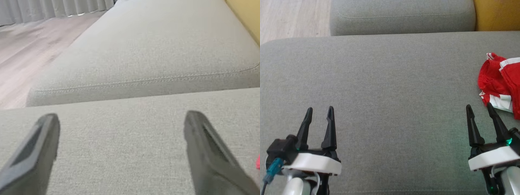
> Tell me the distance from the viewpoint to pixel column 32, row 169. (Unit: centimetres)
8.1 cm
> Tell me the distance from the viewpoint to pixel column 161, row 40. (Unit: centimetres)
76.6 cm
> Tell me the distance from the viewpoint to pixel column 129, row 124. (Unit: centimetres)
38.7 cm
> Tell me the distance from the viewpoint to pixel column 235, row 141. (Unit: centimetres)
31.4 cm
